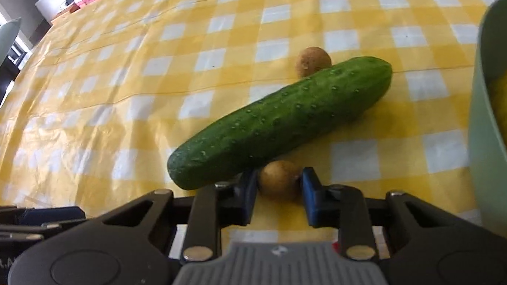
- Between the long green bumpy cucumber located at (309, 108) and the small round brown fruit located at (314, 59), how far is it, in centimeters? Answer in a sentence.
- distance from the small round brown fruit located at (314, 59) to the long green bumpy cucumber located at (309, 108) is roughly 5.4 cm
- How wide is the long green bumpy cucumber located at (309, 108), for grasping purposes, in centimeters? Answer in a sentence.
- The long green bumpy cucumber located at (309, 108) has a width of 3.6 cm.
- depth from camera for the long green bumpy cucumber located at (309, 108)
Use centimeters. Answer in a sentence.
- The range from the camera to the long green bumpy cucumber located at (309, 108) is 15.9 cm.
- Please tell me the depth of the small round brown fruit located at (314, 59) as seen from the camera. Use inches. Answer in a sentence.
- The small round brown fruit located at (314, 59) has a depth from the camera of 7.9 in.
